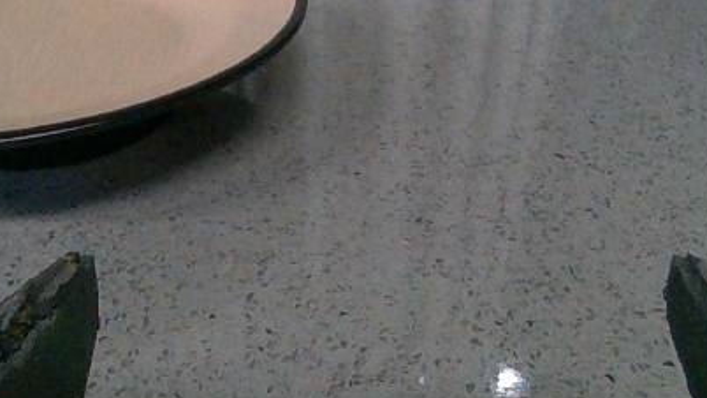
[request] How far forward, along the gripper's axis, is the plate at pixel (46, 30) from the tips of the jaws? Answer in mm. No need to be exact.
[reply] 234
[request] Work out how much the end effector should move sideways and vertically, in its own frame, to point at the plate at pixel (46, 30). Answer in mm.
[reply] 135 left and 62 down
